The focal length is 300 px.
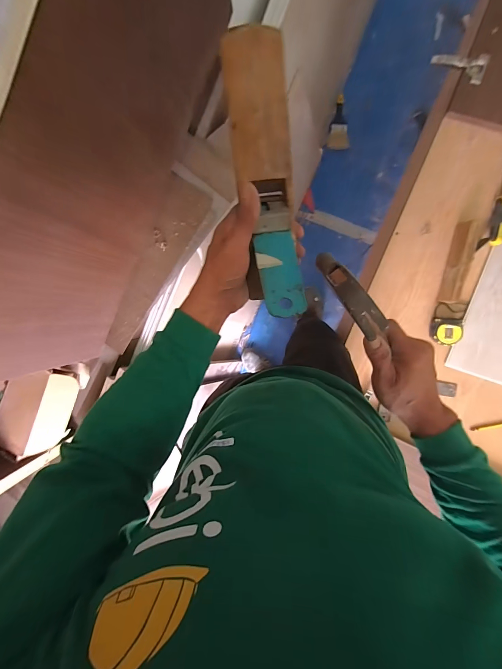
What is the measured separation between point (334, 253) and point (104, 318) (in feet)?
3.43

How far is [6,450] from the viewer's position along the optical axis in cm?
65.5

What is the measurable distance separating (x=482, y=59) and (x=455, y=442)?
88.9 centimetres

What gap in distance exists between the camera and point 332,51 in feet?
3.72

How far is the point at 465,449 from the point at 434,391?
0.245 feet

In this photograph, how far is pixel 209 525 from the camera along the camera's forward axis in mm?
211

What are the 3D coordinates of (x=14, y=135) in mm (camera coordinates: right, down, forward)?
(-264, -222, 338)

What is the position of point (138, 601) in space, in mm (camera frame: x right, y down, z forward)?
(-64, 153, 172)

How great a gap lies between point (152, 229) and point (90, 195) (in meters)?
0.26

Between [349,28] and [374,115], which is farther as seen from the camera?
[374,115]

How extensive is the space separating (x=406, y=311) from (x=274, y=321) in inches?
28.08

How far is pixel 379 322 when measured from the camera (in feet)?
0.95

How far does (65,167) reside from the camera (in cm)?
42.8

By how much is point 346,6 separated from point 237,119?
4.169ft

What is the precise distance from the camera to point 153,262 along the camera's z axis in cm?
76.8

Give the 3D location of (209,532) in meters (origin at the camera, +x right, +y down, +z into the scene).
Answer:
(-0.028, 0.136, 0.207)

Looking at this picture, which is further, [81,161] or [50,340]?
[50,340]

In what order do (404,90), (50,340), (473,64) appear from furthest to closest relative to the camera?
(404,90)
(473,64)
(50,340)

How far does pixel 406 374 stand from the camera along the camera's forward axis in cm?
36.0

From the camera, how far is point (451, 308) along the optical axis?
78.2 centimetres

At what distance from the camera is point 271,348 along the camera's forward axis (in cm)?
146.2

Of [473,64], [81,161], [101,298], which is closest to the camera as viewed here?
[81,161]

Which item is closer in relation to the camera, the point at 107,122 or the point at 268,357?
the point at 107,122
